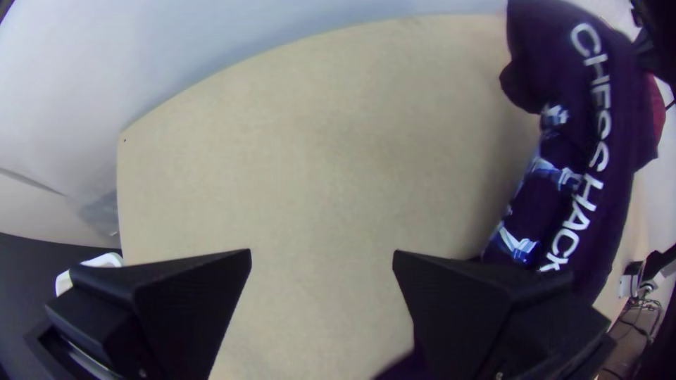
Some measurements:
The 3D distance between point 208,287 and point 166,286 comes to 2.2 centimeters.
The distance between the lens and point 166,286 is 5.1 centimeters.
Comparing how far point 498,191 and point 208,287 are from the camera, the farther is point 498,191.
